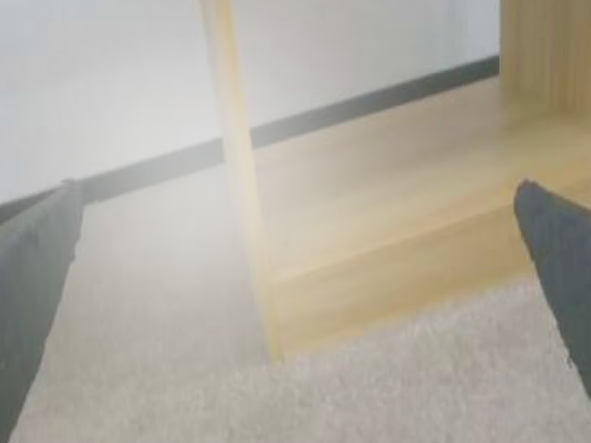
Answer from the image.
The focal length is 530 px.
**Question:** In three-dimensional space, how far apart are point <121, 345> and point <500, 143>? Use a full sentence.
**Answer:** Point <121, 345> and point <500, 143> are 60.6 cm apart.

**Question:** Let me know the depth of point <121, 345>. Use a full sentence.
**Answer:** Point <121, 345> is at a depth of 76.3 cm.

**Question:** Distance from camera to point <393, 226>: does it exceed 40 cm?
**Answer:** yes

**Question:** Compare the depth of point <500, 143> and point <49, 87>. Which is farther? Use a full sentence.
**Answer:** Of point <500, 143> and point <49, 87>, the one farther from the camera is point <49, 87>.

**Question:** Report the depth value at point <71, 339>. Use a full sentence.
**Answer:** The range from the camera to point <71, 339> is 79.4 cm.

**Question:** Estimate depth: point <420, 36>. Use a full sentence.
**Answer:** The range from the camera to point <420, 36> is 123.5 cm.

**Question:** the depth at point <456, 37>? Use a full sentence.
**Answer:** The camera's distance to point <456, 37> comes out to 125.6 cm.

